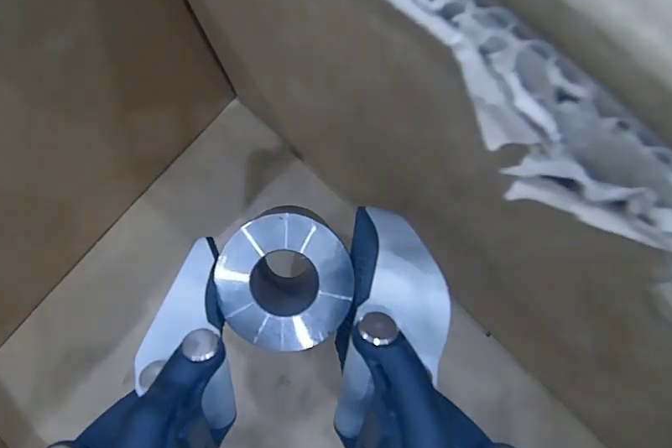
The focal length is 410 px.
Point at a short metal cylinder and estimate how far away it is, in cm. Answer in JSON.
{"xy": [257, 320], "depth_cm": 10.8}
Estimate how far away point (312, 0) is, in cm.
7.4
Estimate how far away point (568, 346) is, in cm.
11.2
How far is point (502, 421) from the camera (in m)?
0.184
